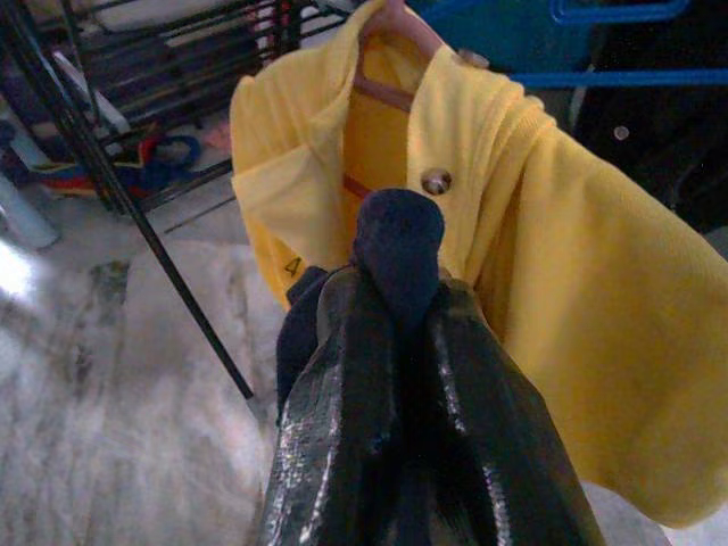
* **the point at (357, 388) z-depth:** 60 mm.
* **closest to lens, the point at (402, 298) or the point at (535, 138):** The point at (402, 298).
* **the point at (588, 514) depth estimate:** 55 mm.
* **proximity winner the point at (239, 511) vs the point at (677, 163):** The point at (677, 163).
